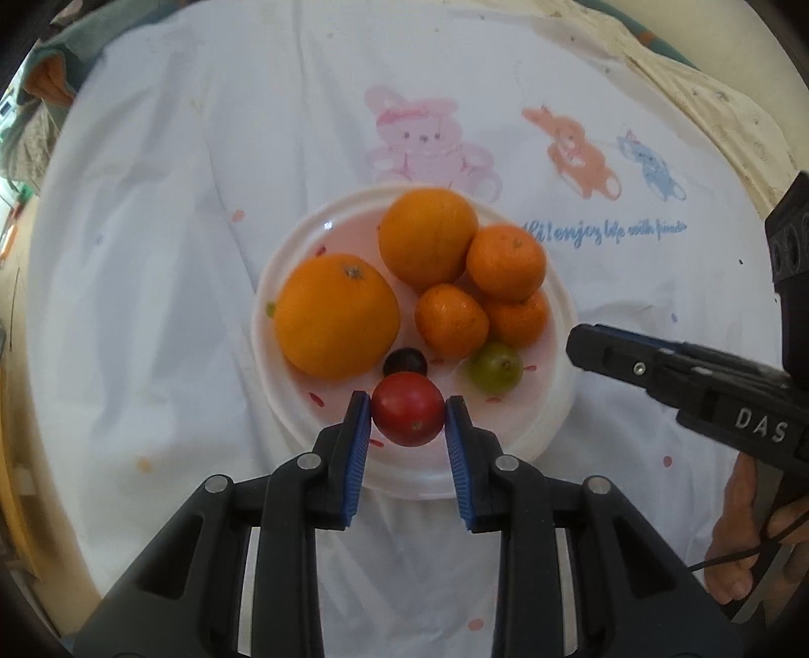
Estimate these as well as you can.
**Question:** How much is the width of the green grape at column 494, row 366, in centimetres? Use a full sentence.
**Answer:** The width of the green grape at column 494, row 366 is 3.0 centimetres.

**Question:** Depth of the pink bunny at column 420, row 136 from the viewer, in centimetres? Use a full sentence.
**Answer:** The range from the camera to the pink bunny at column 420, row 136 is 23.8 centimetres.

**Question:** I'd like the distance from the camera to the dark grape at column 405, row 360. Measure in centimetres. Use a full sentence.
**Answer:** From the viewpoint of this photo, the dark grape at column 405, row 360 is 16.8 centimetres away.

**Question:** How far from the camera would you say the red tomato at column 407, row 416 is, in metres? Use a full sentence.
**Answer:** The red tomato at column 407, row 416 has a depth from the camera of 0.109 metres.

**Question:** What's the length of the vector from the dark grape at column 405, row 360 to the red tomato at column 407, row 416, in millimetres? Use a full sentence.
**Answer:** As the crow flies, the dark grape at column 405, row 360 to the red tomato at column 407, row 416 is 60 millimetres.

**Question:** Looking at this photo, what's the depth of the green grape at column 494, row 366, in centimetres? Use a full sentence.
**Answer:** The z-distance from the camera to the green grape at column 494, row 366 is 16.4 centimetres.

